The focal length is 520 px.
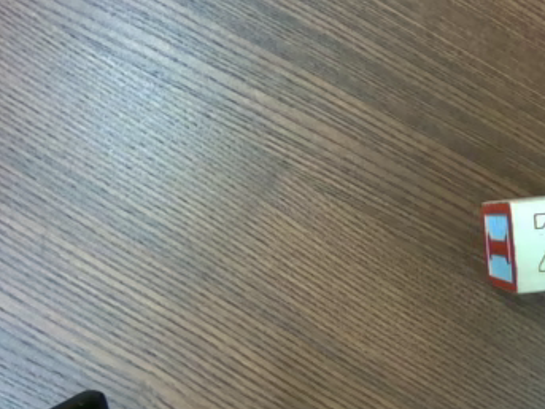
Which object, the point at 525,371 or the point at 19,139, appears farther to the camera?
the point at 19,139

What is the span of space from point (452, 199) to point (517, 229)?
35 millimetres

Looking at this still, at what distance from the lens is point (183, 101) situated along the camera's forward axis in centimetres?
19.3

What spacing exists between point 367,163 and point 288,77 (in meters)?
0.04

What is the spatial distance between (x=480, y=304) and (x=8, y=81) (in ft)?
0.61

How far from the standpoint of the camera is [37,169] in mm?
197

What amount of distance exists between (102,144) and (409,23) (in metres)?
0.12

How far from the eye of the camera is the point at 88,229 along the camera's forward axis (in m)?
0.20

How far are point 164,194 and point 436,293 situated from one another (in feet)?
0.34

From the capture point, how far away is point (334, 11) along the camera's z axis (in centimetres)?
18.9

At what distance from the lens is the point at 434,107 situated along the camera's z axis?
0.606 ft

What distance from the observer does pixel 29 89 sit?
7.82 inches

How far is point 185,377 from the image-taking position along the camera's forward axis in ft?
0.62

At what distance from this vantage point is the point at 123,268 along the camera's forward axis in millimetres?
194

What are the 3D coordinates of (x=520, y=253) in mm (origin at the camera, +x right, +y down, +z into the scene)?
(78, 15, 151)

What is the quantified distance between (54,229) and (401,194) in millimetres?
123

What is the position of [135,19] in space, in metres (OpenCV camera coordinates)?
(-0.046, -0.064, 0.196)

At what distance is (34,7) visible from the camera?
199mm

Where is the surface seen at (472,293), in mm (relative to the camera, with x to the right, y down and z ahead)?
(74, 33, 181)
